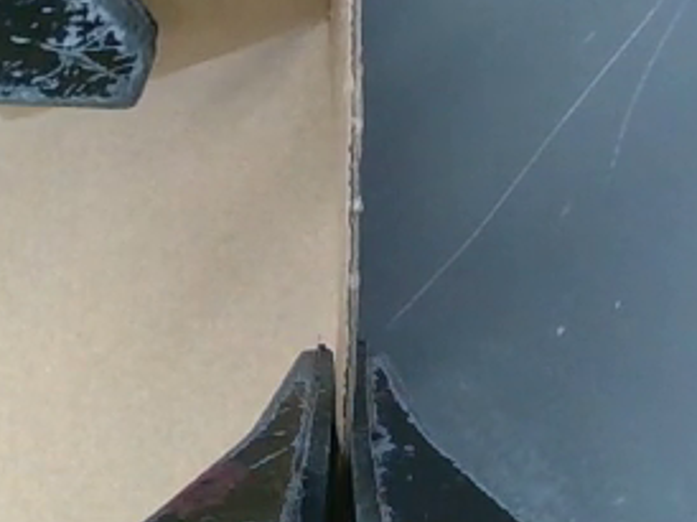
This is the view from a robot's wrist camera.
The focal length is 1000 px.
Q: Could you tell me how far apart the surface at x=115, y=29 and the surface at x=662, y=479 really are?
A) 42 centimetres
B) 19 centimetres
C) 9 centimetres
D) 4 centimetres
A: B) 19 centimetres
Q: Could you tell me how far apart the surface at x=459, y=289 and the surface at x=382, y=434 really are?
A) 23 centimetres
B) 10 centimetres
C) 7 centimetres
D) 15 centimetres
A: D) 15 centimetres
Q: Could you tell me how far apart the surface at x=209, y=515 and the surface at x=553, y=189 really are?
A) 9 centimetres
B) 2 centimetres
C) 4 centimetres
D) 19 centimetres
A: D) 19 centimetres
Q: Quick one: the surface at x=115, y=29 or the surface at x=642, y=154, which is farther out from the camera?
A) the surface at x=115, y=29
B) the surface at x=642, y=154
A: B) the surface at x=642, y=154
